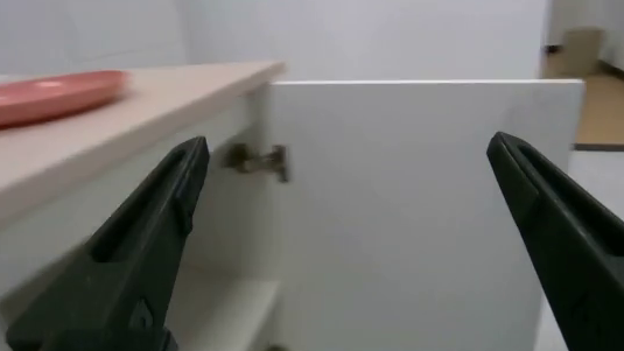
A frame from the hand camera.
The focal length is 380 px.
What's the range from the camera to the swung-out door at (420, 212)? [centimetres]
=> 57.5 centimetres.
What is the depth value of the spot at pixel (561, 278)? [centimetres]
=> 9.4 centimetres.
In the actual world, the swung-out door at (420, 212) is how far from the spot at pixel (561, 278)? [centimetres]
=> 49.2 centimetres.
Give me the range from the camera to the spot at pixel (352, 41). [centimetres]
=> 104.2 centimetres.
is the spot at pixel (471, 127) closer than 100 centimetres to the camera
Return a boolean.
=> True
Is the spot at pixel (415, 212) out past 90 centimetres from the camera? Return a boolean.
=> False
